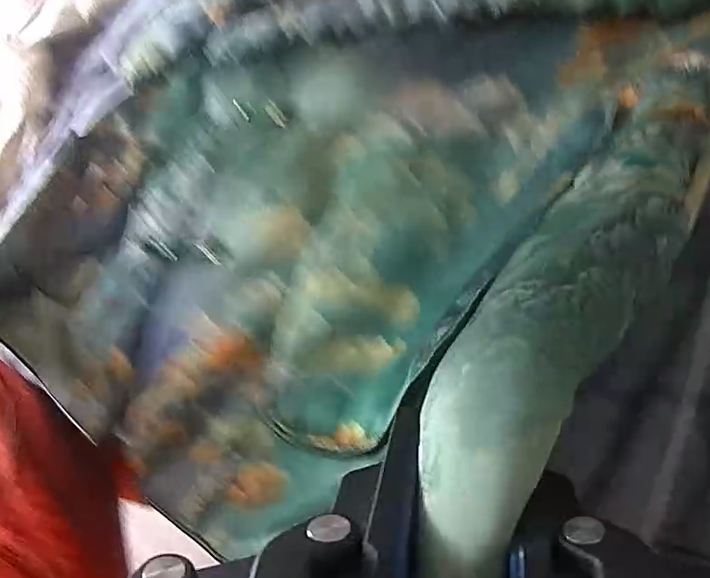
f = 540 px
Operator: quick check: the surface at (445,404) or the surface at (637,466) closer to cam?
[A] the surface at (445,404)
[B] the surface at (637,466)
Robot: [A] the surface at (445,404)
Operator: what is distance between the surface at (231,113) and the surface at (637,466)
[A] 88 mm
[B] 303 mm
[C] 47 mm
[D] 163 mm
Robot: [B] 303 mm
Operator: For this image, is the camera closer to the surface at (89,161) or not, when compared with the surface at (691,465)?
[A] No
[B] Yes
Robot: [A] No
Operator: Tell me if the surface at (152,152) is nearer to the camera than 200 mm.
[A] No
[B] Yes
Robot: [A] No
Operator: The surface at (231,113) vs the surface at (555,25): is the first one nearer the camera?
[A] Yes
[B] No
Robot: [B] No
